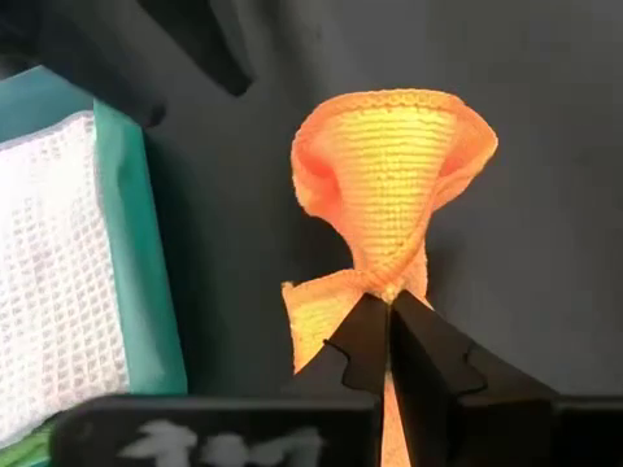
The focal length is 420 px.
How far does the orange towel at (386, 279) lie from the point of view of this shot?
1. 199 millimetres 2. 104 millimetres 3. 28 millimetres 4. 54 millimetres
2.
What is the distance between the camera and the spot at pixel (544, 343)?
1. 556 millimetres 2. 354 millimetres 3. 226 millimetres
3.
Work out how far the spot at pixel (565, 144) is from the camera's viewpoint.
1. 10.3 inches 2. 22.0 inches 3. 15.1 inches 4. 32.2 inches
1.
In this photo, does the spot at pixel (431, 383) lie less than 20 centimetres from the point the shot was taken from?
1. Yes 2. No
1.
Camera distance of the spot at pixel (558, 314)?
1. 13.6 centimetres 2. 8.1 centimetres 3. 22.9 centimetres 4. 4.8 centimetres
3.
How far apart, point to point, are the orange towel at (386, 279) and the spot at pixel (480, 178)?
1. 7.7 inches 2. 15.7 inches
1.
